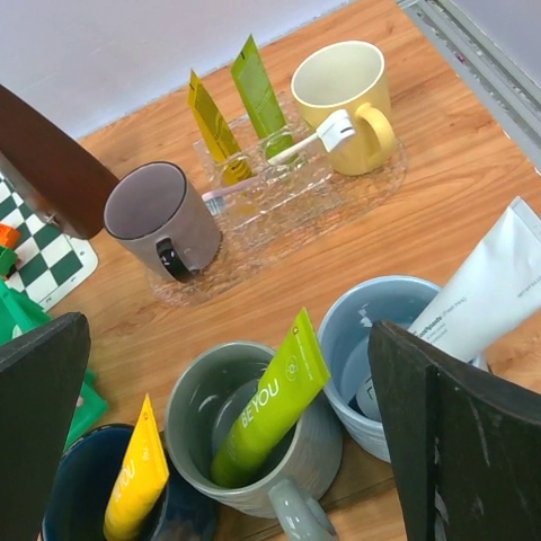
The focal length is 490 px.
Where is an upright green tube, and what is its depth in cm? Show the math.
Position in the image: (259, 95)
Edge pixels: (240, 50), (280, 152)
Size in the image = sqrt((280 - 240)**2 + (152 - 50)**2) = 110 px
Actual size ~ 9.3 cm
Depth = focal length * actual size / size in the image = 490 * 9.3 / 110 = 41.4 cm
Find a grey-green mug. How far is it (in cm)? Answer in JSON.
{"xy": [302, 462], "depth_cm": 27.5}
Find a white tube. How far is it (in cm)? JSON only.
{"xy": [484, 287], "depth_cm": 23.1}
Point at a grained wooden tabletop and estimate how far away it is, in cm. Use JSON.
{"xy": [471, 192], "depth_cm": 42.7}
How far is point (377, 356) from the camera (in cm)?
13.8
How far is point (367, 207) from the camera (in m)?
0.46
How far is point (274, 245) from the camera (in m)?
0.48
